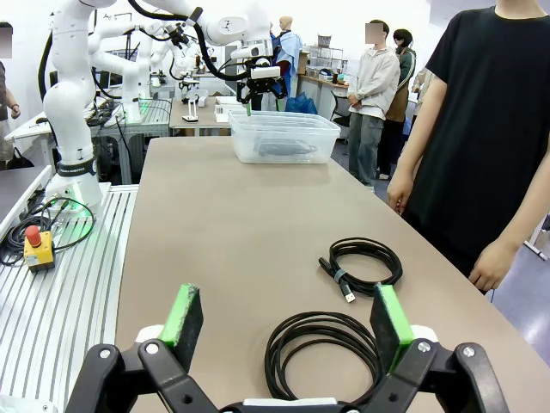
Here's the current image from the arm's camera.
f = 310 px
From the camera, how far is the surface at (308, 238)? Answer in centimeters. 59 cm
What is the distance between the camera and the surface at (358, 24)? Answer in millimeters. 4073 mm
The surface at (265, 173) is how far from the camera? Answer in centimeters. 85 cm
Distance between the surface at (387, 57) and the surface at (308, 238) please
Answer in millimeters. 2159 mm
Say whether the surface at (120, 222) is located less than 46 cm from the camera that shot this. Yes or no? no
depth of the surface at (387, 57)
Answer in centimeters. 213 cm
